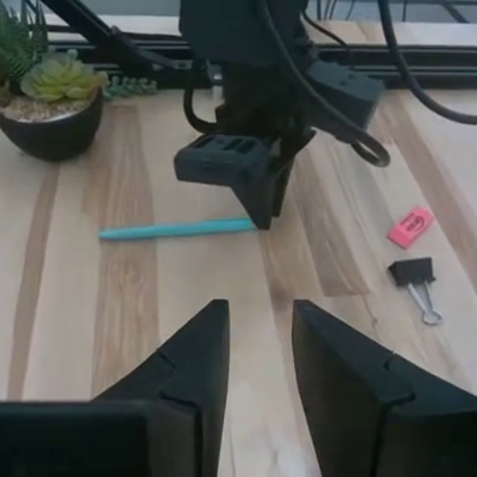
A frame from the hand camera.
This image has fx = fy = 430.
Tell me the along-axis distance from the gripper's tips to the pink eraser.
27.7 centimetres
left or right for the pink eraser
Right
